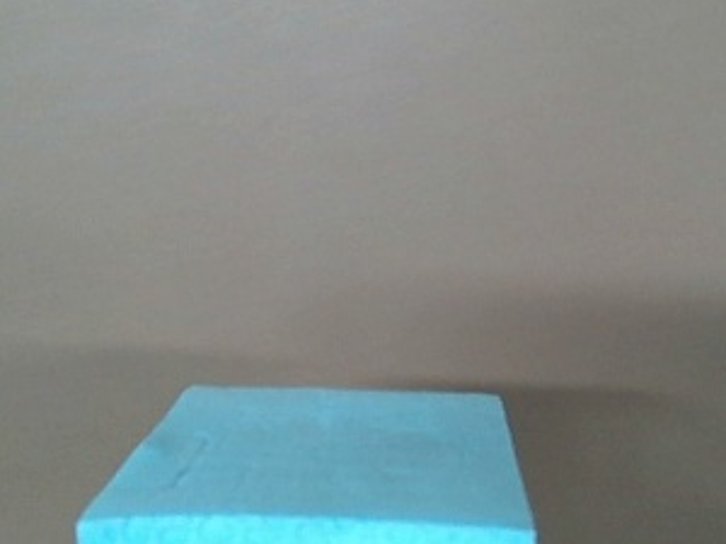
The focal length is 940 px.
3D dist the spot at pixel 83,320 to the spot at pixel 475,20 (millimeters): 140
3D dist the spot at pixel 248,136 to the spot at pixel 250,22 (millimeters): 31
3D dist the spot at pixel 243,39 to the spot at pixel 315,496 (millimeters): 162
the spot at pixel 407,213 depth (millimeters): 254
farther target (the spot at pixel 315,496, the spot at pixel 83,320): spot at pixel 83,320
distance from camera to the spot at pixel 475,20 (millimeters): 243
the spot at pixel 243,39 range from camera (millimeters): 254
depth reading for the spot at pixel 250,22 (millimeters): 253
